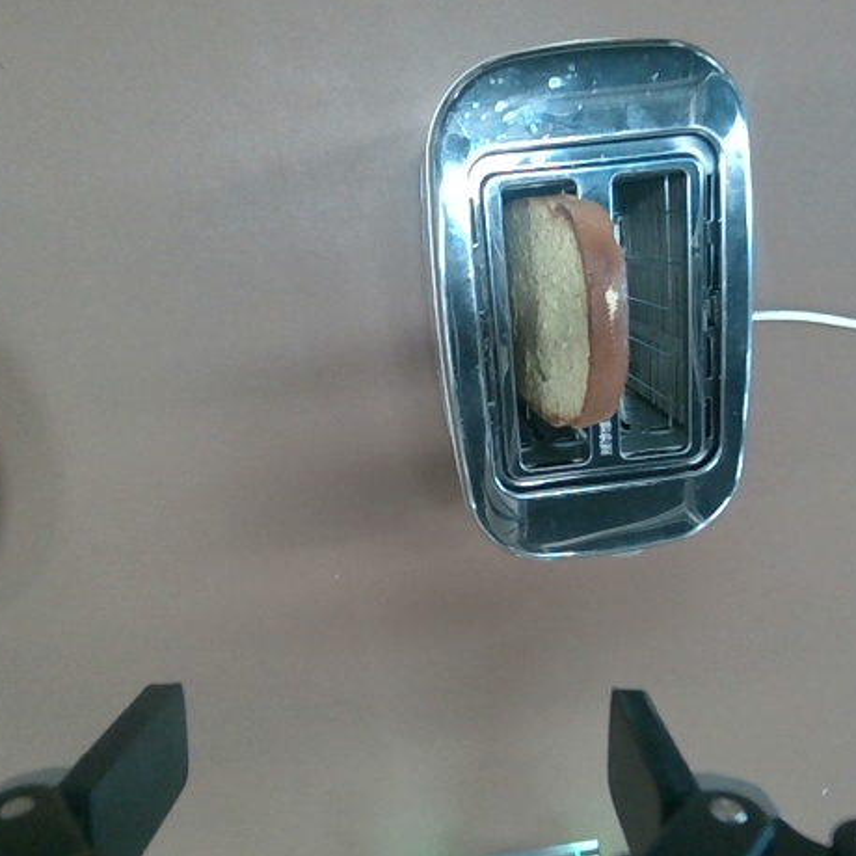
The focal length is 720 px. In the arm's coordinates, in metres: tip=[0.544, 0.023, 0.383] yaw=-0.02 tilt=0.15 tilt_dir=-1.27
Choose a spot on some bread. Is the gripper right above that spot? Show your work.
Bread: pixel (561, 311)
Spot straight below the gripper: (407, 391)
Gap right in the picture: about 0.072 m
Gap up in the picture: about 0.073 m
Picture right, in the arm's axes = (cos(yaw), sin(yaw)) = (cos(-0.02), sin(-0.02)) = (1.000, -0.020)
Picture up, in the arm's axes = (-sin(yaw), cos(yaw)) = (0.020, 1.000)
Move = gap right * picture right + gap up * picture up = 0.072 * (1.000, -0.020) + 0.073 * (0.020, 1.000) = (0.073, 0.072) m
Goal = tip + move = (0.544, 0.023) + (0.073, 0.072) = (0.617, 0.095) m
Distance to move = sqrt(0.073^2 + 0.072^2) = 0.103 m
Lined up (within 0.02 m)? 0.103 >= 0.02, so no
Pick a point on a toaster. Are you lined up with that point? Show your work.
Toaster: pixel (588, 525)
Spot straight below the gripper: (407, 391)
Gap right in the picture: about 0.094 m
Gap up in the picture: about -0.039 m
Picture right, in the arm's axes = (cos(yaw), sin(yaw)) = (cos(-0.02), sin(-0.02)) = (1.000, -0.020)
Picture up, in the arm's axes = (-sin(yaw), cos(yaw)) = (0.020, 1.000)
Move = gap right * picture right + gap up * picture up = 0.094 * (1.000, -0.020) + (-0.039) * (0.020, 1.000) = (0.093, -0.041) m
Goal = tip + move = (0.544, 0.023) + (0.093, -0.041) = (0.637, -0.018) m
Distance to move = sqrt(0.093^2 + (-0.041)^2) = 0.102 m
Lined up (within 0.02 m)? 0.102 >= 0.02, so no
